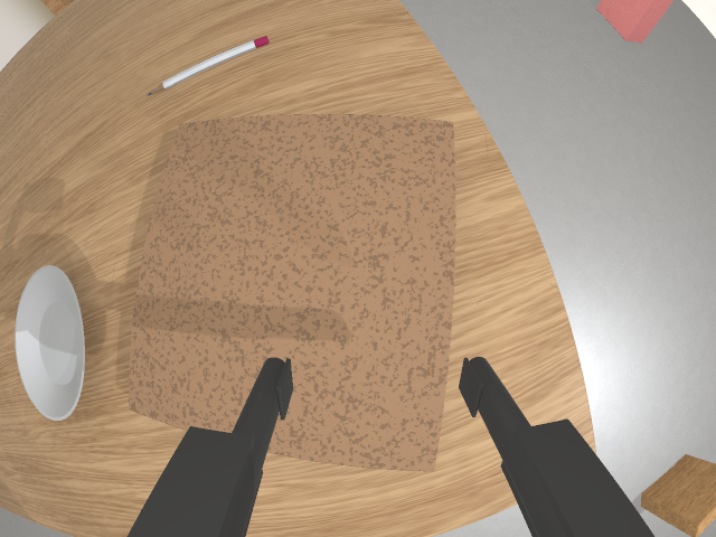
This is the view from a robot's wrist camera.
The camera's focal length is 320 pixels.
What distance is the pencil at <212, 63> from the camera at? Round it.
~24 cm
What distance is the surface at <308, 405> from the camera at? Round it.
~16 cm
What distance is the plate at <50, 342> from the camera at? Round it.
~20 cm
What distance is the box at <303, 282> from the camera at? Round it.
~18 cm
